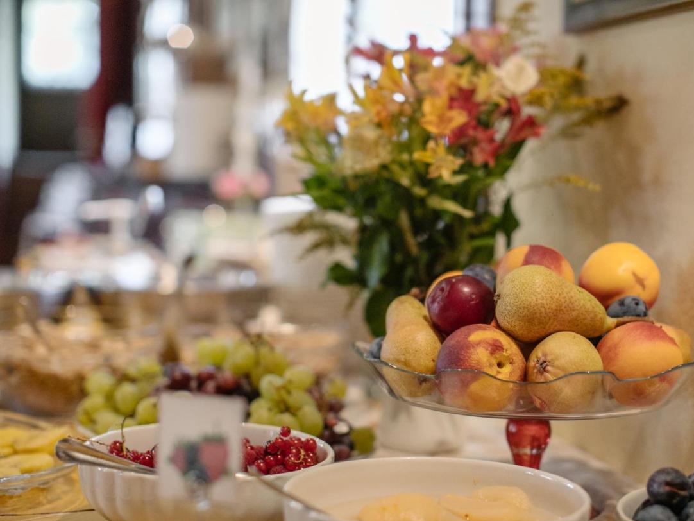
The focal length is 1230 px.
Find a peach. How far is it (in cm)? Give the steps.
Pixel: (477, 360)
Endpoints: (457, 406), (500, 330)
Size in the image = sqrt((500 - 457)**2 + (406 - 330)**2) = 87 px
Real size ~ 7.2 cm
Distance = focal length * real size / size in the image = 1230 * 7.2 / 87 = 101.8 cm
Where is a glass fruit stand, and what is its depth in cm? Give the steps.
Pixel: (533, 396)
Endpoints: (389, 394), (671, 396)
Size in the image = sqrt((671 - 389)**2 + (396 - 394)**2) = 282 px
Real size ~ 23.4 cm
Distance = focal length * real size / size in the image = 1230 * 23.4 / 282 = 102.1 cm
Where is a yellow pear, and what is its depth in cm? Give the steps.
Pixel: (547, 306)
Endpoints: (496, 296), (622, 319)
Size in the image = sqrt((622 - 496)**2 + (319 - 296)**2) = 128 px
Real size ~ 10.8 cm
Distance = focal length * real size / size in the image = 1230 * 10.8 / 128 = 103.8 cm
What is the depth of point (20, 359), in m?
1.455
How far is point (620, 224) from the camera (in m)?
1.328
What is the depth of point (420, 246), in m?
1.347
